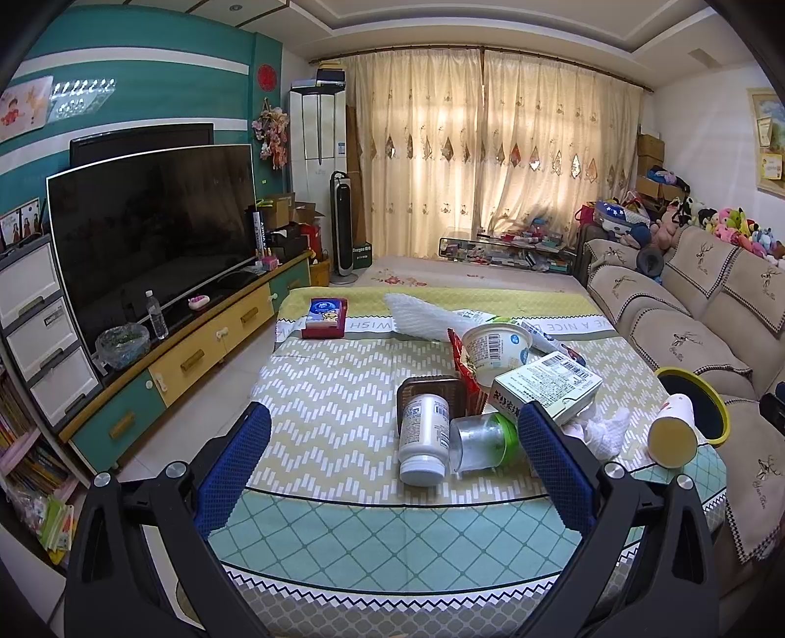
The estimated width of the white pill bottle is 4.6 centimeters.
Of the white pill bottle and the white yogurt cup @ x=497, y=348, the more remote from the camera is the white yogurt cup.
